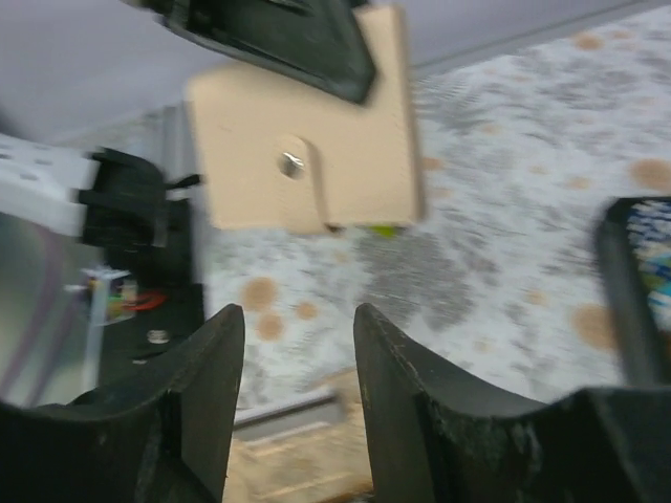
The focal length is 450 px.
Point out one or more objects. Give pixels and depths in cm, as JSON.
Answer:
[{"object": "flat tan pouch", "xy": [302, 157], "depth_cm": 18.5}]

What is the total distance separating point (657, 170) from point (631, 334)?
0.212 m

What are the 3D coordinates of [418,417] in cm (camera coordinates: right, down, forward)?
(1.2, 2.4, 6.5)

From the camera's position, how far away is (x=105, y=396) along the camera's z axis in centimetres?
7.0

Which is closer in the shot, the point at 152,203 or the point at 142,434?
the point at 142,434

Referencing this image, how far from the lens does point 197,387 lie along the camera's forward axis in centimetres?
8.0

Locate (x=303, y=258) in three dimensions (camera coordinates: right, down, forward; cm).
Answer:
(-3.5, 0.7, 47.5)

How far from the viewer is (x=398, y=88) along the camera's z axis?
160 millimetres

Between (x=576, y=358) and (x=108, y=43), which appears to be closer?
(x=576, y=358)

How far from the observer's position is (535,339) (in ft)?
1.276

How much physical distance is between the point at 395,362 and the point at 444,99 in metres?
0.541

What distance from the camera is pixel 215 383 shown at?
0.096 meters

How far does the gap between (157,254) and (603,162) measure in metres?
0.459

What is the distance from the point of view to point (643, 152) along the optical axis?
1.576 feet

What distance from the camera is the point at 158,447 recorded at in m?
0.059

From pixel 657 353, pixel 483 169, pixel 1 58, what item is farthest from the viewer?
pixel 1 58

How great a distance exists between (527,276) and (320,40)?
330 millimetres

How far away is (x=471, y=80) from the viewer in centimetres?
58.8
